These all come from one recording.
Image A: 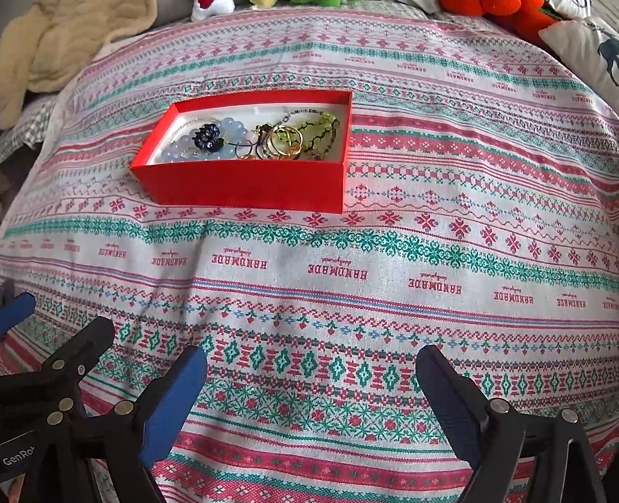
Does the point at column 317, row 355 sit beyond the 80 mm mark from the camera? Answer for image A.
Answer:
Yes
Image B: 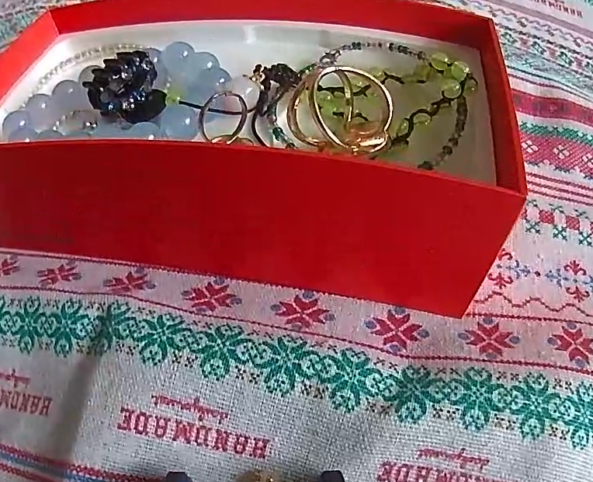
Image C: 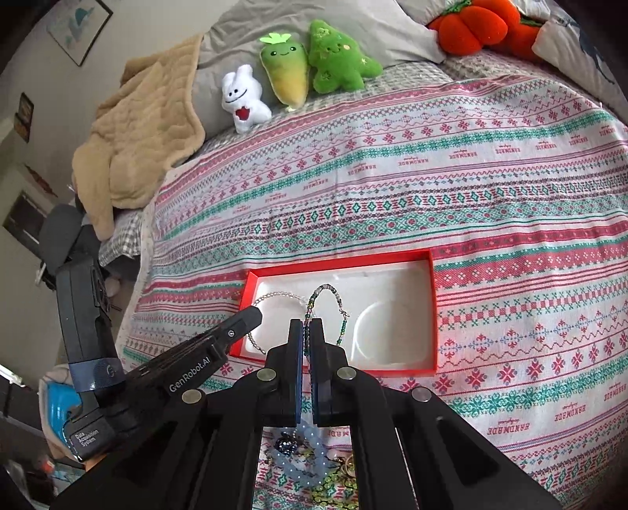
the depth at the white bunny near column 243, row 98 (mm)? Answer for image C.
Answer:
Approximately 502 mm
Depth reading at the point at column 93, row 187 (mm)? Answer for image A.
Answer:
Approximately 247 mm
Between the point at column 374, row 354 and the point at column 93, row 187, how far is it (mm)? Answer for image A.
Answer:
Approximately 336 mm
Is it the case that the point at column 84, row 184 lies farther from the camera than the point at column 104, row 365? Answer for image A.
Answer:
Yes
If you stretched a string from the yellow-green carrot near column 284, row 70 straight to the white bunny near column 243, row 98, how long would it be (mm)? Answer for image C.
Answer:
Approximately 134 mm
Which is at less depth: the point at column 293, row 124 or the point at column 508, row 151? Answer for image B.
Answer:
The point at column 508, row 151
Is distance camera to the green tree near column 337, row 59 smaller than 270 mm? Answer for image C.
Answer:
No
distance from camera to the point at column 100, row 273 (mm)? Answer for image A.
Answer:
Approximately 211 mm
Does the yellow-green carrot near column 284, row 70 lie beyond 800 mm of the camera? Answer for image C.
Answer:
No
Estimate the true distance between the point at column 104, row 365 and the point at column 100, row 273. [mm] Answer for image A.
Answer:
Approximately 88 mm
